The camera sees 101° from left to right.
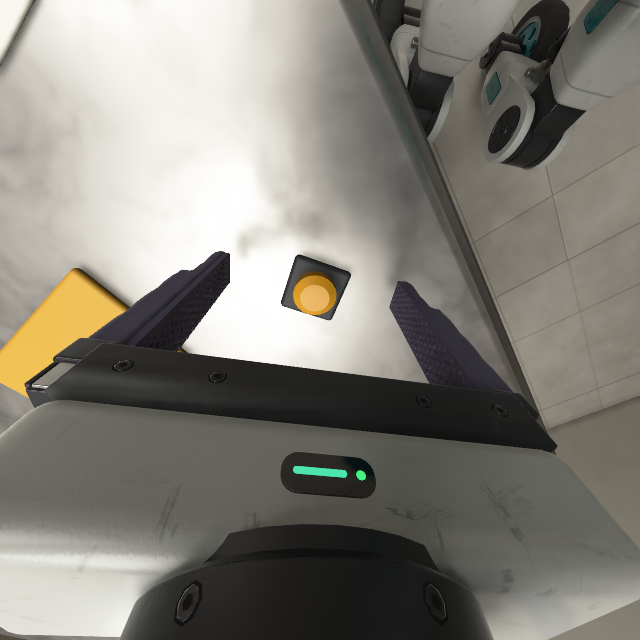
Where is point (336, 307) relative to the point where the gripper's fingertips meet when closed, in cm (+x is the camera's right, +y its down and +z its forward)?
(1.9, 1.9, 3.0)

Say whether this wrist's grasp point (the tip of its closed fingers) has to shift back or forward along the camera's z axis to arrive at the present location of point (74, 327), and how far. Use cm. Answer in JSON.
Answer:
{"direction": "forward", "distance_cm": 3.4}

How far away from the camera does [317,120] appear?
174 mm

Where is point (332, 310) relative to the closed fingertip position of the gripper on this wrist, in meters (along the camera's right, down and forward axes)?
(0.016, 0.022, 0.030)

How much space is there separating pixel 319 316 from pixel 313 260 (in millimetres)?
52

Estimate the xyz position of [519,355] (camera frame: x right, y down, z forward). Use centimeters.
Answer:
(102.2, 18.2, 134.9)

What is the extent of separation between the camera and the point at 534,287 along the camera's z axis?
1161 millimetres

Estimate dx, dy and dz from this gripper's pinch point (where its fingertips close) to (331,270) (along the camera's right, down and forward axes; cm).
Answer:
(1.4, -1.1, 1.2)

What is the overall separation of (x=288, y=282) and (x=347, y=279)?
0.164 feet

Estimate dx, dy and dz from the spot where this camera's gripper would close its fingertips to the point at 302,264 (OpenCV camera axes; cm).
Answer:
(-1.0, -1.5, 0.9)

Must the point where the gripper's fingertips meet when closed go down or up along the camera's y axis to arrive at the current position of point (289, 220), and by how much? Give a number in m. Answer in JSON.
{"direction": "up", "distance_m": 0.048}

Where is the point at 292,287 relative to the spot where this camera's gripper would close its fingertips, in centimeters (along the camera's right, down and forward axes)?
(-1.9, 0.2, 1.9)

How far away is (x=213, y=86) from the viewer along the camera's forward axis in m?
0.165

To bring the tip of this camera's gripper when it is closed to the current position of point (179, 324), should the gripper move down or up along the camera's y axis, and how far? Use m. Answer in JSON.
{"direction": "down", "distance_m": 0.032}

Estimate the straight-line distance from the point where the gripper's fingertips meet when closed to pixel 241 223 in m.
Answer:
0.073

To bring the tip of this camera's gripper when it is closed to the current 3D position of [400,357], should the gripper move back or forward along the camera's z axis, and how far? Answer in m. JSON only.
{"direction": "forward", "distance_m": 0.068}

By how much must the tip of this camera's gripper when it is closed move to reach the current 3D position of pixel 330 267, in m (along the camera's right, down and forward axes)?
(0.013, -0.013, 0.012)

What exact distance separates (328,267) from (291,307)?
0.160 feet

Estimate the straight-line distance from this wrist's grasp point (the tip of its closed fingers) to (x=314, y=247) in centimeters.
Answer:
3.1

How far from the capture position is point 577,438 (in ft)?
5.004
